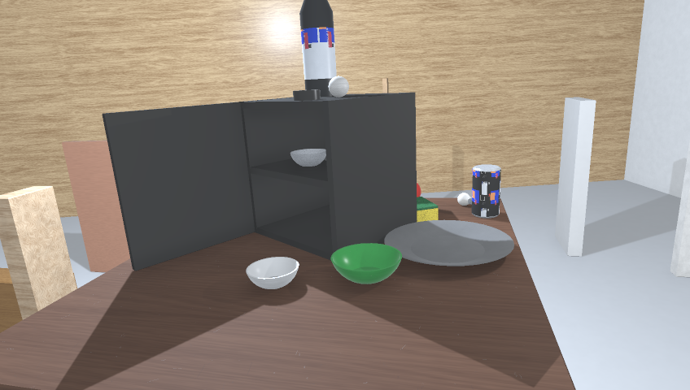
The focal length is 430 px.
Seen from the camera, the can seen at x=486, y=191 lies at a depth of 103.4 cm.
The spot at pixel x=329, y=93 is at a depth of 99.8 cm.
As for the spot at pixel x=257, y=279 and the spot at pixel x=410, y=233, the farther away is the spot at pixel x=410, y=233.
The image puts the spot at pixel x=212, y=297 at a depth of 73.4 cm.
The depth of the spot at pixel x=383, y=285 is 74.3 cm.
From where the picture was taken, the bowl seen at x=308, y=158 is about 93.8 cm away.
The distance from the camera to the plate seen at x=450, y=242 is 90.5 cm.
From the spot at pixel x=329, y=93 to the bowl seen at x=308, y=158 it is 17.3 cm.
